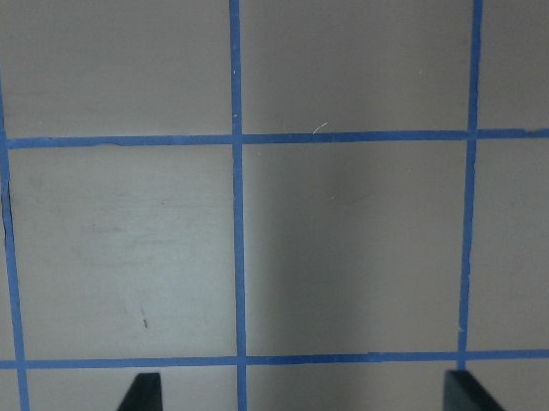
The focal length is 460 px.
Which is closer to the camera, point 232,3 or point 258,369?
point 232,3

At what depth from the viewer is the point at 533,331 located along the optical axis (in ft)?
1.647

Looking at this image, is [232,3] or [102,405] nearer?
[232,3]

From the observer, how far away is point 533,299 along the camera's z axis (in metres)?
0.498

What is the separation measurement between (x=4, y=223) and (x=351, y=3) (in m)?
0.419

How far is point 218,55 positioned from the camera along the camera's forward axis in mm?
461

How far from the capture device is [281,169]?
18.72 inches

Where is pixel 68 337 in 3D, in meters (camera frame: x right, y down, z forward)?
(-0.222, 0.143, 0.489)

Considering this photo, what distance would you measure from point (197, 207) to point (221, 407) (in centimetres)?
22.3

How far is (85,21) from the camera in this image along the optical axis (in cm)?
45.4

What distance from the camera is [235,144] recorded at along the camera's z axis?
0.471 meters

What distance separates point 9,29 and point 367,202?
15.70 inches

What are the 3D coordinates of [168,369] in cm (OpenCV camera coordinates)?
(-11.5, 17.9, 49.6)

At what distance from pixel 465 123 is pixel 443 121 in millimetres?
23

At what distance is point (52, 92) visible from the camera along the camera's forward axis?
0.461 m

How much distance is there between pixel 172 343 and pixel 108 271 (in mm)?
104

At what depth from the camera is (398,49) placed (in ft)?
1.527

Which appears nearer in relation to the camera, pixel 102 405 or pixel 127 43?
pixel 127 43

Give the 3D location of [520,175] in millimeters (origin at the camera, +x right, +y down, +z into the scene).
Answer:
(255, -31, 483)

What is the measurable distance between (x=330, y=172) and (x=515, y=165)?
19.2 centimetres

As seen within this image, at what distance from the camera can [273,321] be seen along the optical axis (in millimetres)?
493
